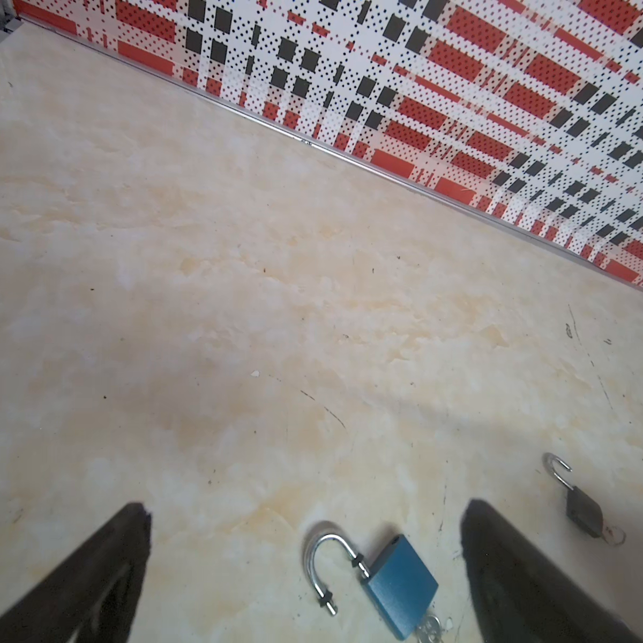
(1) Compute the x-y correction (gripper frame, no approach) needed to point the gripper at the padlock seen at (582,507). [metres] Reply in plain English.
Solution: To center the padlock seen at (582,507) on the tool axis, the gripper moves 0.262 metres to the right and 0.213 metres down.
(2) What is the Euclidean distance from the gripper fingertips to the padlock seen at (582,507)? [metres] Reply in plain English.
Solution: Right now, the padlock seen at (582,507) is 0.376 metres from the gripper tips.
